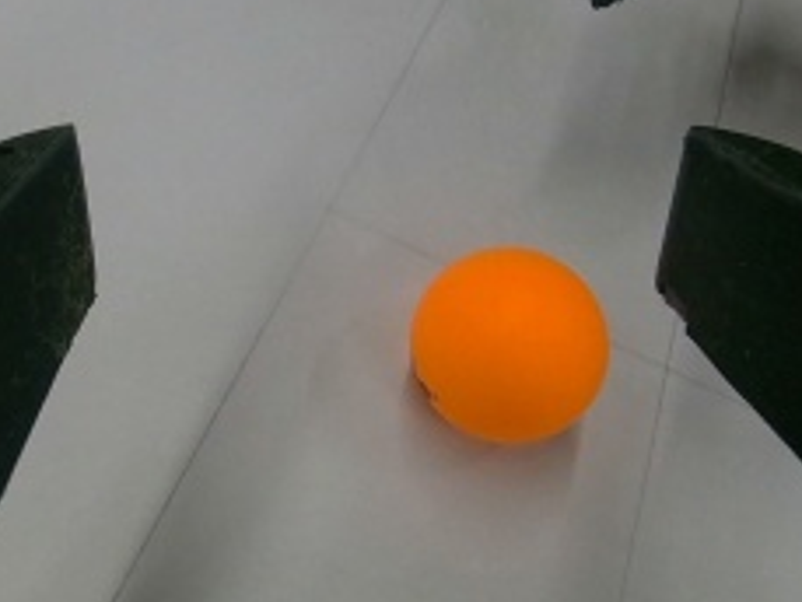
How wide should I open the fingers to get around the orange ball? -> The width of the orange ball is 3.8cm.
